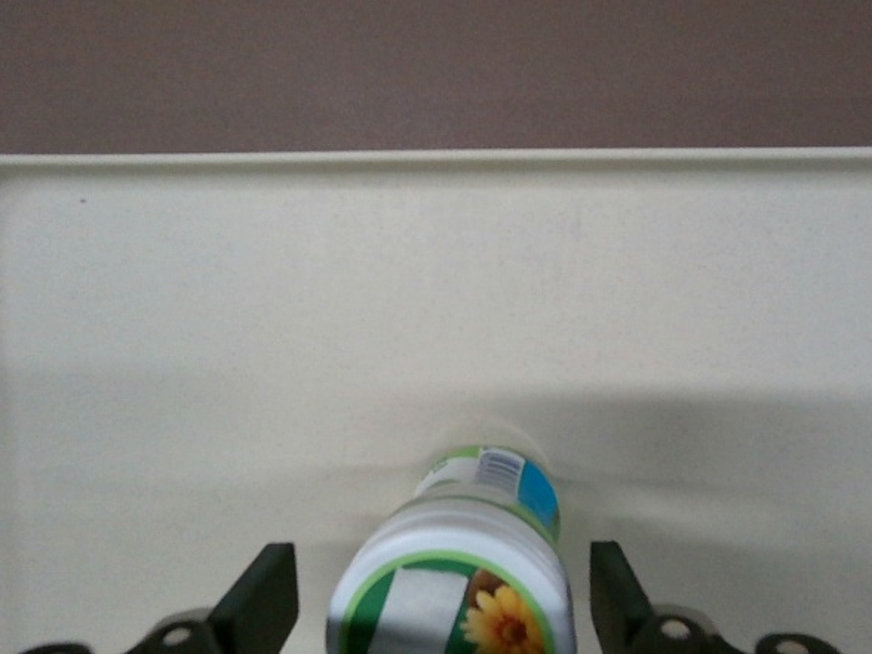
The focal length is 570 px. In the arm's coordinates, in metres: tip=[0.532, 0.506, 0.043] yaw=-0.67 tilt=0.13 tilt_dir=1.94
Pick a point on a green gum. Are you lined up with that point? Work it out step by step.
Green gum: at (453, 623)
Where the gripper would land: (445, 553)
Error right in the picture ≈ 0.009 m
Error up in the picture ≈ 0.000 m
Picture right, in the arm's axes = (cos(yaw), sin(yaw)) = (cos(-0.67), sin(-0.67)) = (0.784, -0.621)
Picture up, in the arm's axes = (-sin(yaw), cos(yaw)) = (0.621, 0.784)
Move = error right · picture right + error up · picture up = 0.009 · (0.784, -0.621) + 0.000 · (0.621, 0.784) = (0.007, -0.006) m
New position = tip + move = (0.532, 0.506) + (0.007, -0.006) = (0.539, 0.500) m
Distance to move = √(0.007² + (-0.006)²) = 0.009 m
Lined up (within 0.02 m)? 0.009 < 0.02, so yes
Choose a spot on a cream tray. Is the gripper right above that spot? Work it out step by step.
Cream tray: at (224, 297)
Where the gripper would land: (445, 553)
Error right in the picture ≈ -0.087 m
Error up in the picture ≈ 0.073 m
Picture right, in the arm's axes = (cos(yaw), sin(yaw)) = (cos(-0.67), sin(-0.67)) = (0.784, -0.621)
Picture up, in the arm's axes = (-sin(yaw), cos(yaw)) = (0.621, 0.784)
Move = error right · picture right + error up · picture up = -0.087 · (0.784, -0.621) + 0.073 · (0.621, 0.784) = (-0.023, 0.111) m
New position = tip + move = (0.532, 0.506) + (-0.023, 0.111) = (0.509, 0.617) m
Distance to move = √((-0.023)² + 0.111²) = 0.113 m
Lined up (within 0.02 m)? 0.113 ≥ 0.02, so no
